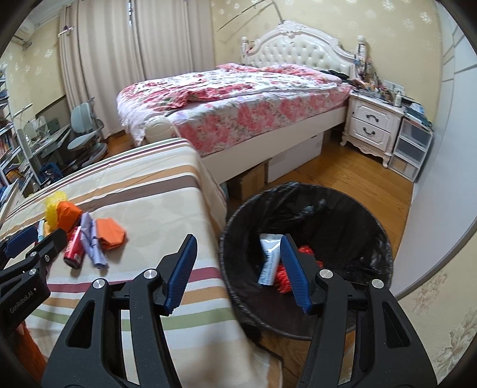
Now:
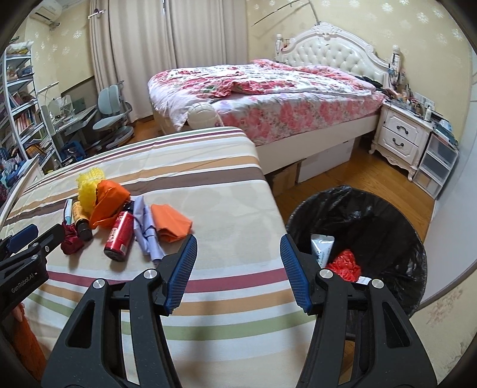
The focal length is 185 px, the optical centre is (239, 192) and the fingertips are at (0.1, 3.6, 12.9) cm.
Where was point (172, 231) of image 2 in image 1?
[107, 240]
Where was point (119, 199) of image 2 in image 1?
[73, 216]
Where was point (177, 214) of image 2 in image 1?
[116, 225]
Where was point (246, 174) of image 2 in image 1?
[179, 183]
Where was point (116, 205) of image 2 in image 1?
[71, 222]
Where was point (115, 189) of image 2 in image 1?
[69, 208]
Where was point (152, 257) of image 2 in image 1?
[95, 262]
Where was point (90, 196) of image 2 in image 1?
[54, 216]
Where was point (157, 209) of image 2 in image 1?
[101, 222]
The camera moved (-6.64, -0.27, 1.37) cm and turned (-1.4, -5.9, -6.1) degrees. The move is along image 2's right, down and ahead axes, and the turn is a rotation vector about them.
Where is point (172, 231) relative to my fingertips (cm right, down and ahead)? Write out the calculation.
Same point in image 1: (107, 240)
Lens distortion: too large to triangulate
Estimated depth ≈ 15.0 cm
Right of the camera ≈ -5.8 cm
Down from the camera ≈ 3.4 cm
From the fingertips = (right, down, depth) - fingertips = (-5.8, 3.4, 15.0) - (0.1, 3.6, 12.9) = (-5.9, -0.2, 2.1) cm
Between the fingers? no
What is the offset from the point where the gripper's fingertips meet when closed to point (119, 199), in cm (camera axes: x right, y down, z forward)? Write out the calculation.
Same point in image 1: (73, 216)
Lens distortion: too large to triangulate
Estimated depth ≈ 16.9 cm
Right of the camera ≈ -12.9 cm
Down from the camera ≈ 0.7 cm
From the fingertips = (right, down, depth) - fingertips = (-12.9, 0.7, 16.9) - (0.1, 3.6, 12.9) = (-13.0, -2.9, 4.0) cm
Between the fingers? no
